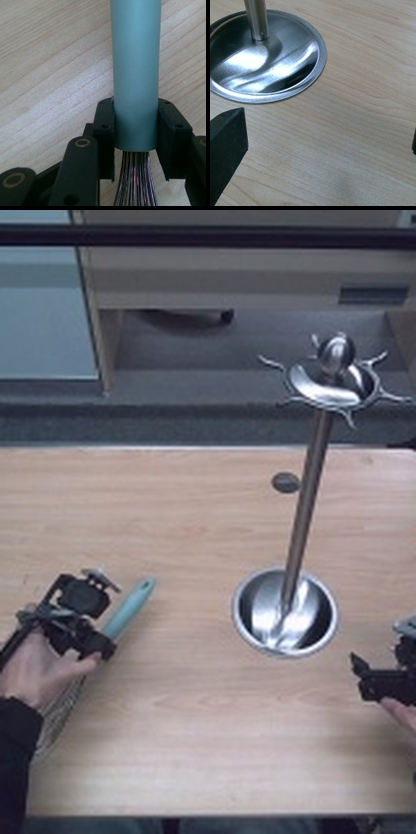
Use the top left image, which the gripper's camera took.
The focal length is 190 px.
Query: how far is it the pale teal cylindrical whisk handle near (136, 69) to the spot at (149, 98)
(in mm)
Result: 14 millimeters
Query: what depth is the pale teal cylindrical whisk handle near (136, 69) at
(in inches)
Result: 3.2 inches
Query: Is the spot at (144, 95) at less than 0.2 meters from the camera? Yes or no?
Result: yes
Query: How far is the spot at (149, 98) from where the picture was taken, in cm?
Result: 8.4 centimeters
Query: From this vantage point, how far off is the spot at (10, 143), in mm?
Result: 136 millimeters
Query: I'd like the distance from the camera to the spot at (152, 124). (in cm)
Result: 8.7 centimeters
